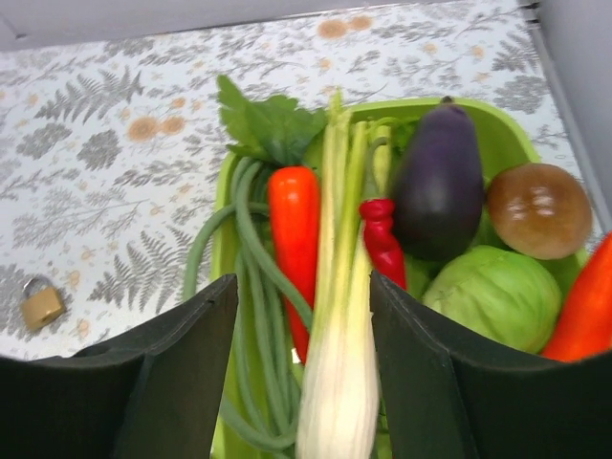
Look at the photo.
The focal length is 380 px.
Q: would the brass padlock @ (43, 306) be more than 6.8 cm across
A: No.
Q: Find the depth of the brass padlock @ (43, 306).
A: About 15 in.
